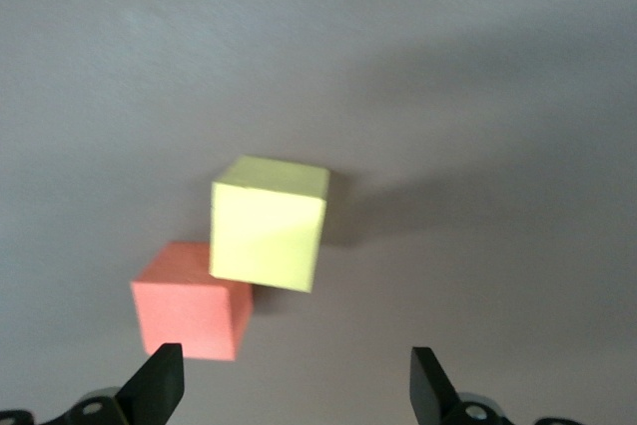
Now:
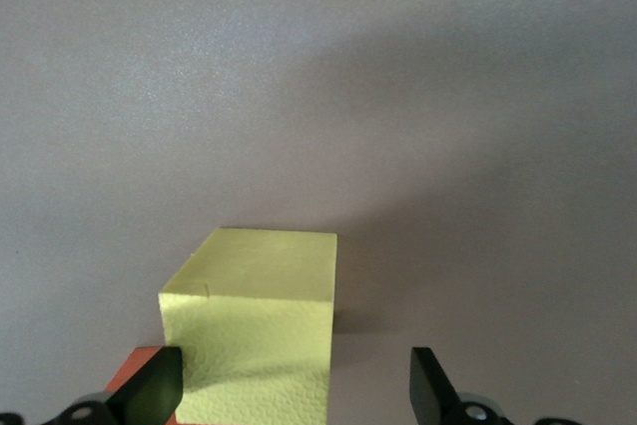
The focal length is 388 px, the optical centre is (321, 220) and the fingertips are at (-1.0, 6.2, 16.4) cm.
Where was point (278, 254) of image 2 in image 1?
[287, 173]
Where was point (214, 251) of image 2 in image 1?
[244, 166]
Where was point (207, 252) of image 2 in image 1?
[239, 166]
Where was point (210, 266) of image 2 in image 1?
[243, 173]
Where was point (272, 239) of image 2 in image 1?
[282, 165]
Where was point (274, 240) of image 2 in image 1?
[284, 165]
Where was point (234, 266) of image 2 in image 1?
[259, 175]
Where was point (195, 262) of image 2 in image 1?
[232, 171]
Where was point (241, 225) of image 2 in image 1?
[260, 155]
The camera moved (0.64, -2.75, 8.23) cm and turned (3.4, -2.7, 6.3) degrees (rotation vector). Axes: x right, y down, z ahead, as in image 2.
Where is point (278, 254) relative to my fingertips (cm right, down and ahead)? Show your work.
In image 1: (287, 173)
Lens distortion: small
Corrected for the turn = (287, 173) rotated by (-3.4, 2.7, -6.3) degrees = (302, 199)
Parallax in y = 199 - 254 = -55 px
Pixels from centre = 199 - 220 = -21 px
Depth = (focal length * move down - pixels from centre * move ahead) / parallax = (388 * (-2.75) - (-21) * 8.23) / (-55) = (-1067 - (-172.83)) / (-55) = -894.17 / (-55) = 16.3 cm
Right of the camera = (x - centre x) * depth / focal length = (278 - 321) * 16.3 / 388 = -1.8 cm
Down from the camera = (y - centre y) * depth / focal length = (254 - 220) * 16.3 / 388 = 1.4 cm
Offset = (right, down, depth) - fingertips = (-1.8, 1.4, 16.3) - (-1.0, 6.2, 16.4) = (-0.8, -4.8, -0.1) cm
Between the fingers? no
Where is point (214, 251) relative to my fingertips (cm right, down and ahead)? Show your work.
In image 1: (244, 166)
Lens distortion: small
Corrected for the turn = (244, 166) rotated by (-3.4, 2.7, -6.3) degrees = (259, 197)
Parallax in y = 197 - 251 = -54 px
Pixels from centre = 197 - 220 = -23 px
Depth = (focal length * move down - pixels from centre * move ahead) / parallax = (388 * (-2.75) - (-23) * 8.23) / (-54) = (-1067 - (-189.29)) / (-54) = -877.71 / (-54) = 16.3 cm
Right of the camera = (x - centre x) * depth / focal length = (214 - 321) * 16.3 / 388 = -4.5 cm
Down from the camera = (y - centre y) * depth / focal length = (251 - 220) * 16.3 / 388 = 1.3 cm
Offset = (right, down, depth) - fingertips = (-4.5, 1.3, 16.3) - (-1.0, 6.2, 16.4) = (-3.5, -4.9, -0.1) cm
Between the fingers? no
